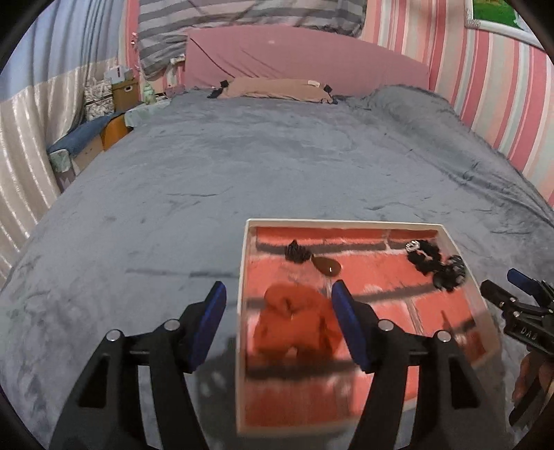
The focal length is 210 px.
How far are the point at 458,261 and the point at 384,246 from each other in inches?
4.97

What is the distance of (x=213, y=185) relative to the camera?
38.2 cm

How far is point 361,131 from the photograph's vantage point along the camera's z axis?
2.373ft

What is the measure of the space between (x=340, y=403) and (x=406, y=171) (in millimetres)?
583

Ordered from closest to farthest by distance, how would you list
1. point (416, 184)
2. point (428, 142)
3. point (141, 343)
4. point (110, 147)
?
point (141, 343), point (416, 184), point (110, 147), point (428, 142)

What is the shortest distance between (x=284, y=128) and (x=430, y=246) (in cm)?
55.0

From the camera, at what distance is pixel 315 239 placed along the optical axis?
29.6 cm

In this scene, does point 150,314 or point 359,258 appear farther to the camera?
point 359,258

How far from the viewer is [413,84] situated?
1184mm

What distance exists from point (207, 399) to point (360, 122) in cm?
104.6

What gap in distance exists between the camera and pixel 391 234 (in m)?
0.30

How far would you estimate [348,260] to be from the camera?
0.901 feet

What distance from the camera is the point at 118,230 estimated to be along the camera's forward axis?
10.93 inches

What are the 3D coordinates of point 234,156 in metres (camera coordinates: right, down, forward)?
(-0.103, -0.165, 0.473)

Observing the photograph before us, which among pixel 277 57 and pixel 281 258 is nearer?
pixel 281 258

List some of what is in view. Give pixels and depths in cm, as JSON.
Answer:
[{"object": "brown teardrop stone", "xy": [327, 266], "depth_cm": 26.2}, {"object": "orange scrunchie", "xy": [294, 311], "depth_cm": 18.1}, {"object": "white-rimmed tray", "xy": [246, 263], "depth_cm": 24.0}, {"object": "grey blanket", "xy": [277, 155], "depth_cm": 48.6}, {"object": "black clip", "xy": [436, 266], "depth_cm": 25.8}, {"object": "pink headboard", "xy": [304, 65], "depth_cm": 120.0}]

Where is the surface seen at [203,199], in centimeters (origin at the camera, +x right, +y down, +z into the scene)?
(-12.9, -4.8, 34.9)

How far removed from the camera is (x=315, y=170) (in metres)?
0.45
